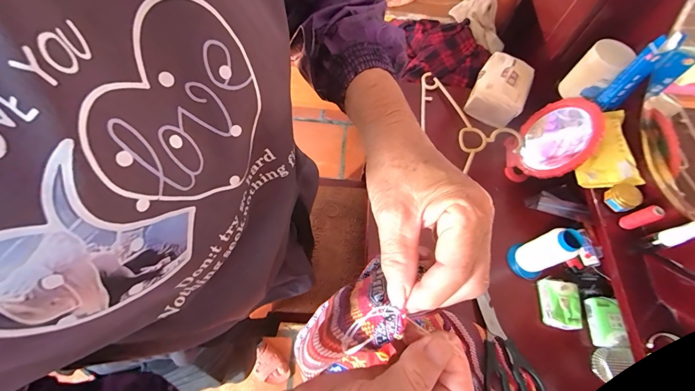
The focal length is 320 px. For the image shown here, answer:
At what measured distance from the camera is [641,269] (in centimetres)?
45.0

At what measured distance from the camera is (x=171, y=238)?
6.23 inches

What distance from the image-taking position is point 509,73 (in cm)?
63.4

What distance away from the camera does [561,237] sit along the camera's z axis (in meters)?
0.45

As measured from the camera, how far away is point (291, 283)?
14.28 inches

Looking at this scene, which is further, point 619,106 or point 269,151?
point 619,106

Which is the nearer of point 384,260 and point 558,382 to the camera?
point 384,260

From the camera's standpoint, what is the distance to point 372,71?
0.777ft

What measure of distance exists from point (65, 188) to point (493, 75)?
0.71 metres

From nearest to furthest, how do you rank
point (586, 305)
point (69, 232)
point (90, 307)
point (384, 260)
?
point (69, 232) < point (90, 307) < point (384, 260) < point (586, 305)

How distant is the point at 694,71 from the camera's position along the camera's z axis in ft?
3.16

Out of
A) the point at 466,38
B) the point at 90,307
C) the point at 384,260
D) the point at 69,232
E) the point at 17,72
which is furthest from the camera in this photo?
the point at 466,38

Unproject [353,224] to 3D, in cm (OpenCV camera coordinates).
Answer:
(1.5, 7.5, 83.8)

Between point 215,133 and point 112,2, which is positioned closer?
point 112,2

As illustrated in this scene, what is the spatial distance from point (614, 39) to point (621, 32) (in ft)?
0.04

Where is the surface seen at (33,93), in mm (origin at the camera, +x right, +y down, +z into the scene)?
(-95, -31, 97)

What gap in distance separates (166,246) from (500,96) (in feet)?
2.12

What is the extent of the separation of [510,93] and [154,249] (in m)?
0.66

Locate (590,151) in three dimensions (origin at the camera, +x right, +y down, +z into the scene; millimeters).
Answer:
(387, -70, 506)

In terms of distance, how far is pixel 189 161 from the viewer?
0.497 feet

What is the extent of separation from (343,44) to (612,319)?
1.845ft

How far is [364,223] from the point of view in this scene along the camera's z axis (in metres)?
0.84

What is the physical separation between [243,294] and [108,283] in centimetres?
11.8
